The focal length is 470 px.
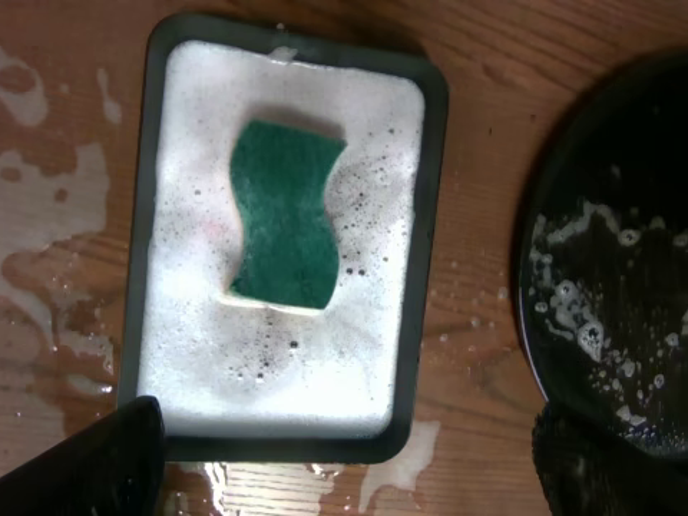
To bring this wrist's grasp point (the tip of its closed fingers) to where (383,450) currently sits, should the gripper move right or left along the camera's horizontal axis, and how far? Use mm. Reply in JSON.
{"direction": "right", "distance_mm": 28}

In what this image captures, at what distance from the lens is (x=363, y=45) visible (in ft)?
1.078

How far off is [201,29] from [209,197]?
105 millimetres

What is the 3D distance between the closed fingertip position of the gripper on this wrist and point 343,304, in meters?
0.231

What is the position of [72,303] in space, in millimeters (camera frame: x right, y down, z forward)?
(-176, 29, 303)

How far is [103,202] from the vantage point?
302mm

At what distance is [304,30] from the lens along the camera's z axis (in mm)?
320

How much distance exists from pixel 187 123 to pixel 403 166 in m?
0.147

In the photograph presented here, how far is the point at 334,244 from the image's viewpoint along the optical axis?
31.0cm

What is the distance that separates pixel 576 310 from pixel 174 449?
317mm

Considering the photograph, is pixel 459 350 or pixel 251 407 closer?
pixel 251 407

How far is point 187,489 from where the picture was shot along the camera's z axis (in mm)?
325

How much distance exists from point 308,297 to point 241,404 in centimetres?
8.9

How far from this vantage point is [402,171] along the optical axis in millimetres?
329

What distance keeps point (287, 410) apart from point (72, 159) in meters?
0.217

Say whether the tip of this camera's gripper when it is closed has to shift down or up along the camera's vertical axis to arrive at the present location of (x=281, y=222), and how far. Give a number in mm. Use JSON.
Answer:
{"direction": "up", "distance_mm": 56}

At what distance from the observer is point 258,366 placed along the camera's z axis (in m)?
0.317

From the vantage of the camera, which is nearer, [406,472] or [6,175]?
[6,175]

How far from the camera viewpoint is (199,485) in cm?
32.7

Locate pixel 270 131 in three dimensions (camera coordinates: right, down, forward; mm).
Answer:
(-47, -82, 301)

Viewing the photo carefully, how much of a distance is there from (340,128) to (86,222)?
177mm

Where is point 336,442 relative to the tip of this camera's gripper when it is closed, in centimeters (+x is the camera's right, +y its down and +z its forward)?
(-0.6, 9.8, 23.6)

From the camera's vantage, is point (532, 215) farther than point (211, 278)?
Yes

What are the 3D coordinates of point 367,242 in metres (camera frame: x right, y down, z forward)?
(0.017, -0.011, 0.327)

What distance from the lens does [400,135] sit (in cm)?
32.7
